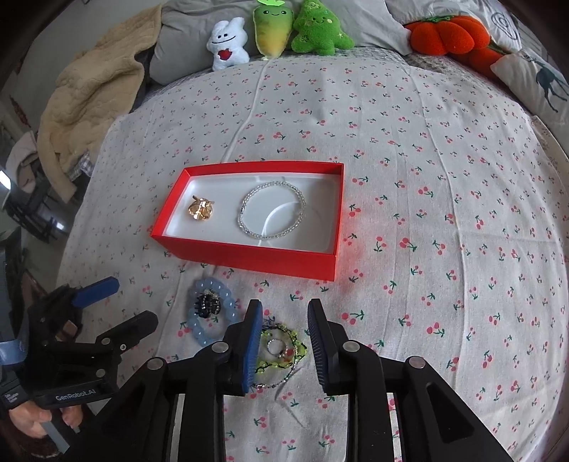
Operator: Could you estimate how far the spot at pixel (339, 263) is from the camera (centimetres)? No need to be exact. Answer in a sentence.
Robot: The depth of the spot at pixel (339, 263) is 20 cm.
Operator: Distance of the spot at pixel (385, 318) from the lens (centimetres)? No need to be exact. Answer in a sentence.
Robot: In this image, the depth of the spot at pixel (385, 318) is roughly 17 cm.
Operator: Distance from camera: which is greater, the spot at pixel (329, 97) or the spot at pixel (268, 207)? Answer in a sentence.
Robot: Measured from the camera, the farther of the spot at pixel (329, 97) and the spot at pixel (268, 207) is the spot at pixel (329, 97).
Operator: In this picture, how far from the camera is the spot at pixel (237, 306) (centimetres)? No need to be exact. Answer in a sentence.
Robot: Seen from the camera, the spot at pixel (237, 306) lies at a depth of 20 cm.
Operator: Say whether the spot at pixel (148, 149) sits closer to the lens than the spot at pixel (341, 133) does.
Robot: No.
